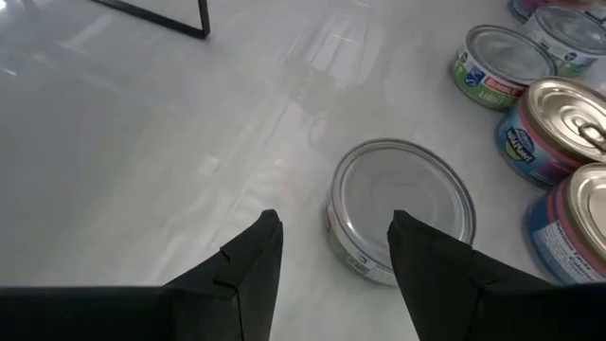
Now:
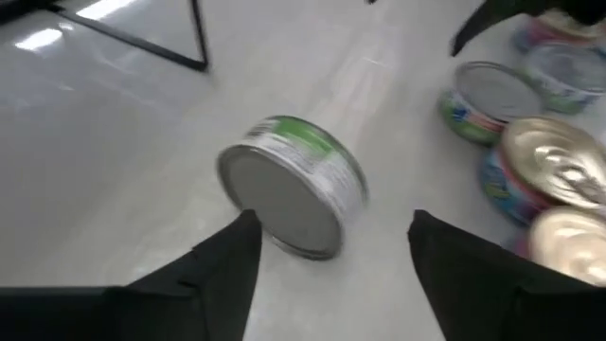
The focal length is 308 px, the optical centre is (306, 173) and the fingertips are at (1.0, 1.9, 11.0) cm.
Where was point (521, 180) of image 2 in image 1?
[547, 141]
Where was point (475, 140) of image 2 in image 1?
[490, 104]
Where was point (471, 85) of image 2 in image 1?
[483, 50]
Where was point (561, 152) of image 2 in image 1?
[581, 112]
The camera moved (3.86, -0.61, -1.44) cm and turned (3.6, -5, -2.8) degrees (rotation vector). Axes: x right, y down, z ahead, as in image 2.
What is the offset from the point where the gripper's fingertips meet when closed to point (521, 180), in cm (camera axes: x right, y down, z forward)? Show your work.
Match in image 1: (547, 141)
Lens distortion: small
Without the rotation = (547, 141) rotated by (-3.6, 5, 2.8) degrees = (594, 172)
Shift in x = 594 - 521 = 73 px
Pixels from centre = 594 - 306 = 288 px
Depth = (focal length · move right - pixels from centre · move ahead) / shift = (308 · 3.86 - 288 · (-1.44)) / 73 = (1188.88 - (-414.72)) / 73 = 1603.6 / 73 = 22.0 cm
Right of the camera ≈ 15.6 cm
Down from the camera ≈ 0.5 cm
From the fingertips = (right, down, depth) - fingertips = (15.6, 0.5, 22.0) - (1.0, 1.9, 11.0) = (14.6, -1.4, 11.0) cm
Between the fingers? no
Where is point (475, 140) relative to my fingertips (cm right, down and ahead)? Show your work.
Match in image 1: (490, 104)
Lens distortion: small
Without the rotation = (490, 104) rotated by (-3.6, 5, 2.8) degrees = (529, 131)
Shift in x = 529 - 475 = 54 px
Pixels from centre = 529 - 306 = 223 px
Depth = (focal length · move right - pixels from centre · move ahead) / shift = (308 · 3.86 - 223 · (-1.44)) / 54 = (1188.88 - (-321.12)) / 54 = 1510 / 54 = 28.0 cm
Right of the camera ≈ 15.6 cm
Down from the camera ≈ -3.0 cm
From the fingertips = (right, down, depth) - fingertips = (15.6, -3.0, 28.0) - (1.0, 1.9, 11.0) = (14.6, -4.9, 17.0) cm
Between the fingers? no
